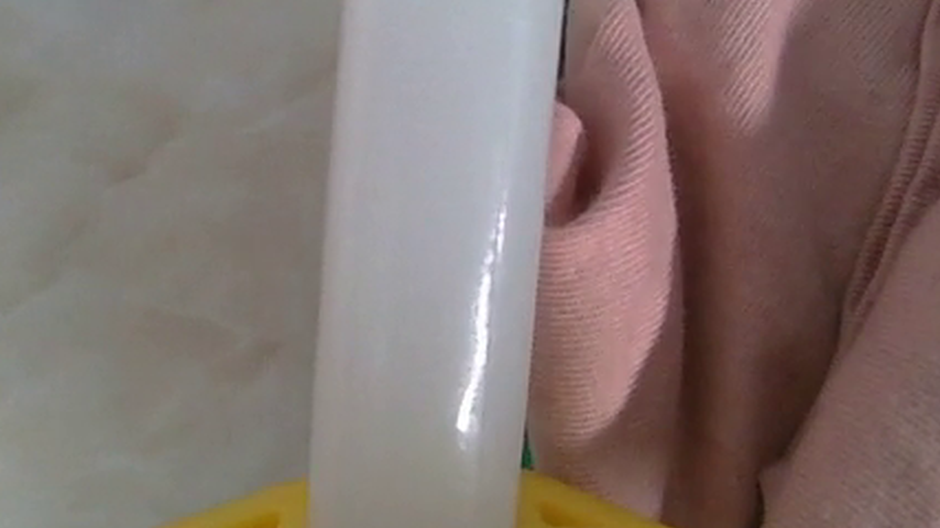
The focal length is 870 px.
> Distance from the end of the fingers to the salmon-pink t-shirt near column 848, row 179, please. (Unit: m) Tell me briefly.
Roughly 0.074 meters.
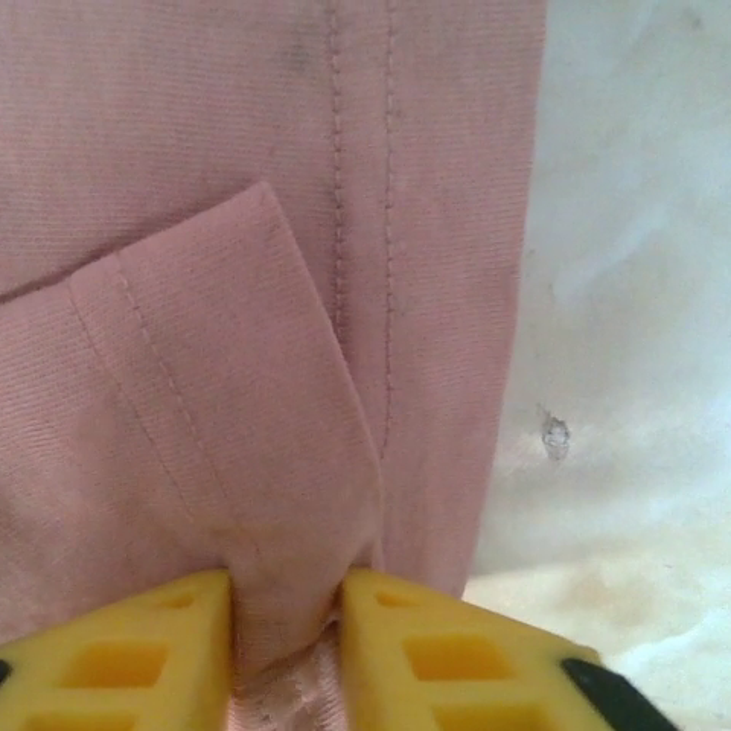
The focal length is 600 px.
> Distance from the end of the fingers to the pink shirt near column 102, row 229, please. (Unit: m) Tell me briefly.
Roughly 0.061 meters.
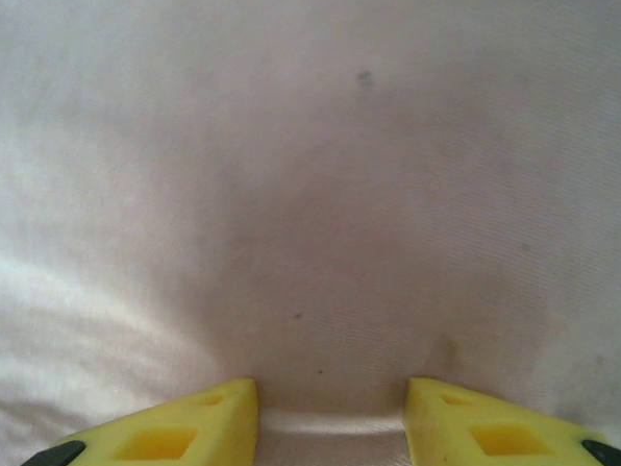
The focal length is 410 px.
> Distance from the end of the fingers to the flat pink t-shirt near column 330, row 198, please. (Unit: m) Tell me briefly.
Roughly 0.046 meters.
